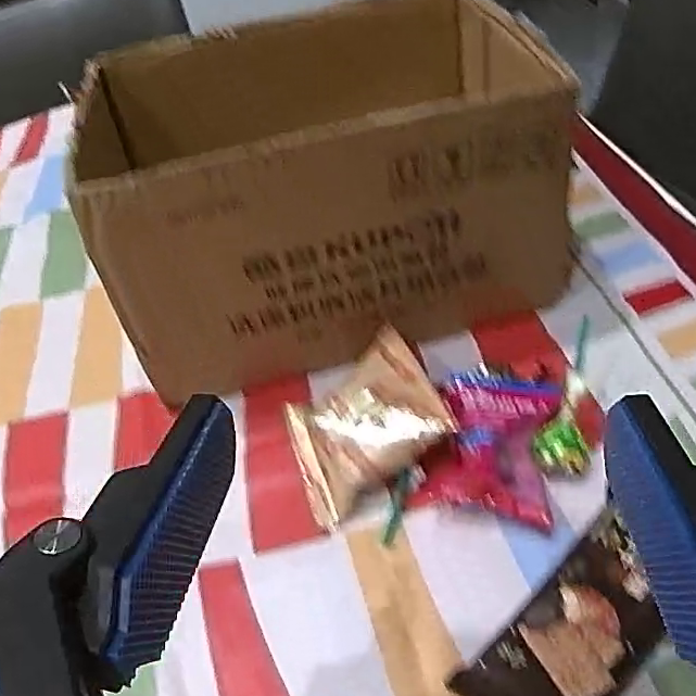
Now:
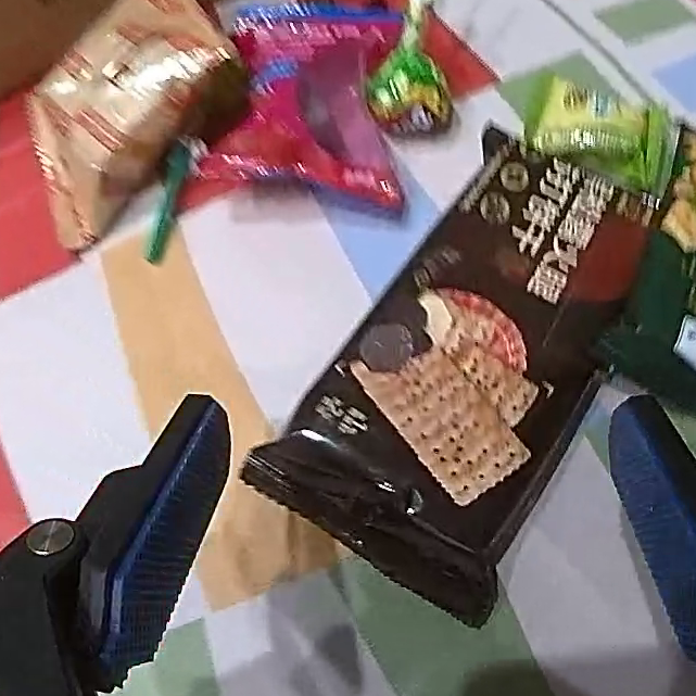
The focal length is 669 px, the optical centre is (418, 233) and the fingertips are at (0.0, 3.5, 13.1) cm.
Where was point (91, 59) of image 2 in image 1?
[352, 406]
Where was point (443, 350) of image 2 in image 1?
[571, 620]
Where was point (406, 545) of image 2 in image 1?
out of view
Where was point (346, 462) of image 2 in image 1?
[511, 682]
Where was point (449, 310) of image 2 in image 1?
[576, 597]
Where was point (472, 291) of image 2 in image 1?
[591, 586]
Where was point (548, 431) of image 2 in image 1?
[629, 672]
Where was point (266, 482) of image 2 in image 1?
[462, 690]
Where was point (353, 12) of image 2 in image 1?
[527, 384]
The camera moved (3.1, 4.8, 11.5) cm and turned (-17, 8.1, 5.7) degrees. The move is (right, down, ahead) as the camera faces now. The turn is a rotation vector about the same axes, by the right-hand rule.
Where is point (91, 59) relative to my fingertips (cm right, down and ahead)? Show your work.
Same point in image 1: (352, 406)
Lens distortion: too large to triangulate
Depth: about 18.1 cm
Right of the camera: about -9.9 cm
Down from the camera: about -5.3 cm
From the fingertips = (right, down, depth) - fingertips = (-9.9, -5.3, 18.1) - (0.0, 3.5, 13.1) = (-9.9, -8.8, 5.0) cm
Between the fingers? no
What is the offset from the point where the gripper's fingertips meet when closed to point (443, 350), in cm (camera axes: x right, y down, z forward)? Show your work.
Same point in image 1: (571, 620)
Lens distortion: too large to triangulate
Depth: about 15.2 cm
Right of the camera = (x - centre x) * depth / focal length = (443 - 418) * 15.2 / 669 = 0.6 cm
Down from the camera = (y - centre y) * depth / focal length = (350 - 233) * 15.2 / 669 = 2.7 cm
From the fingertips = (right, down, depth) - fingertips = (0.6, 2.7, 15.2) - (0.0, 3.5, 13.1) = (0.6, -0.8, 2.1) cm
Between the fingers? no
